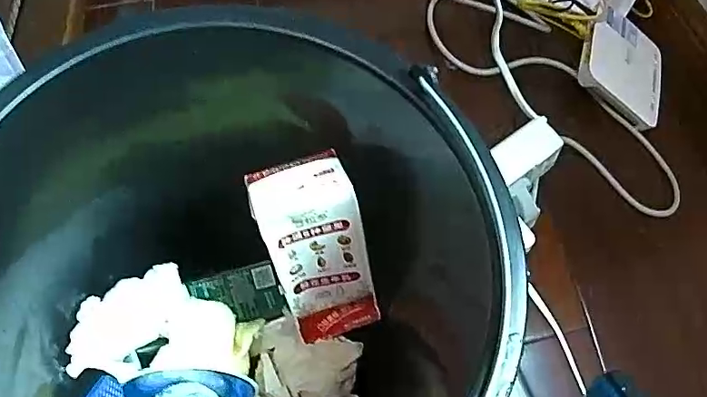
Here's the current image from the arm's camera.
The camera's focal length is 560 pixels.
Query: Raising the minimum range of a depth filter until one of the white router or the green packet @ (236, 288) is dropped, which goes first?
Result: The green packet
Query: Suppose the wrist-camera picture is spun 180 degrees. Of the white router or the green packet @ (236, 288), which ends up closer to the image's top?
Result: The green packet
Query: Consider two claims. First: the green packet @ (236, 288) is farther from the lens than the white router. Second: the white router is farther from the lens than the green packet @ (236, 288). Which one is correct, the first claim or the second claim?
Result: The second claim
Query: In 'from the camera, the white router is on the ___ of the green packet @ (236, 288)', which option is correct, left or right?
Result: Right
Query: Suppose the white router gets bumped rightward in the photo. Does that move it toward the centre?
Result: No
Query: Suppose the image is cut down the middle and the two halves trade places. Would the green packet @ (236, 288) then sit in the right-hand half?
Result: Yes
